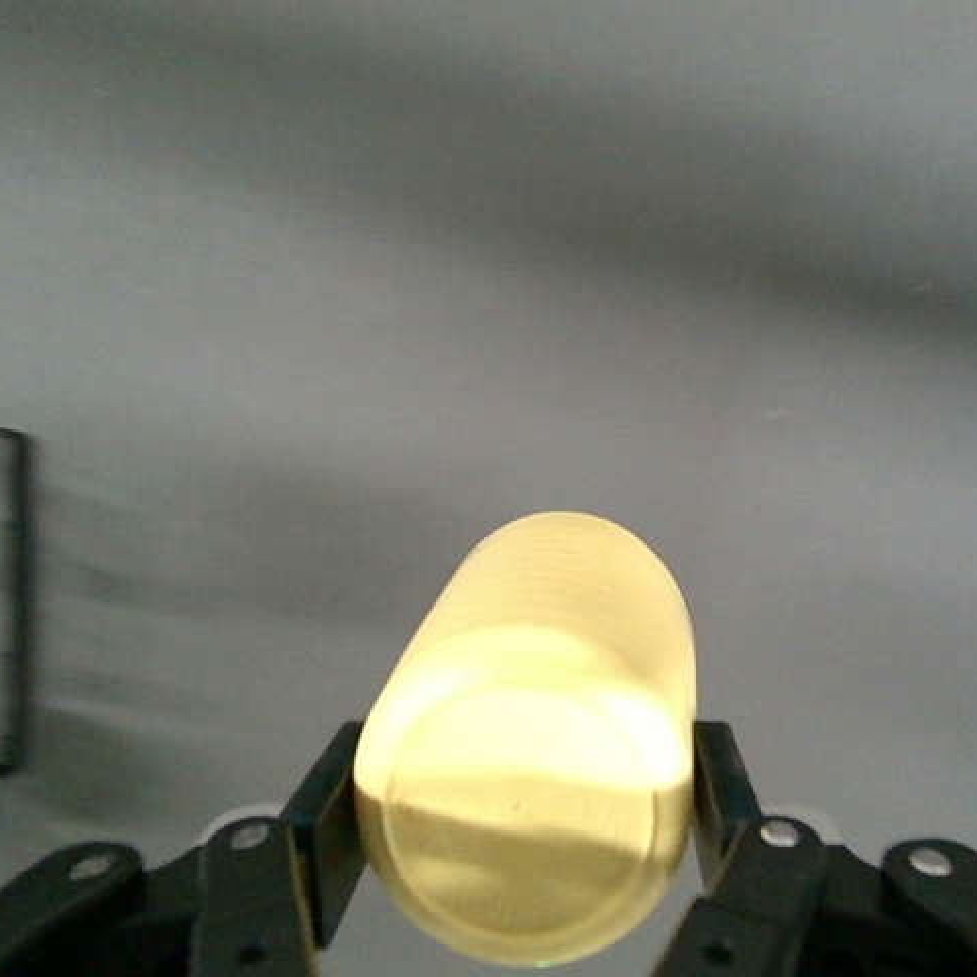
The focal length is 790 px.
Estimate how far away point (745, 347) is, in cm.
44.8
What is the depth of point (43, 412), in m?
0.471
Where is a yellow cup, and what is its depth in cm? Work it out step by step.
Position in the image: (522, 768)
Edges: (364, 732), (691, 744)
Size in pixels = √((691 − 364)² + (744 − 732)²) = 327 px
Real size ≈ 5.6 cm
Distance = focal length × real size / size in pixels = 790 × 5.6 / 327 = 13.5 cm
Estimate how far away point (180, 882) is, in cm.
10.9
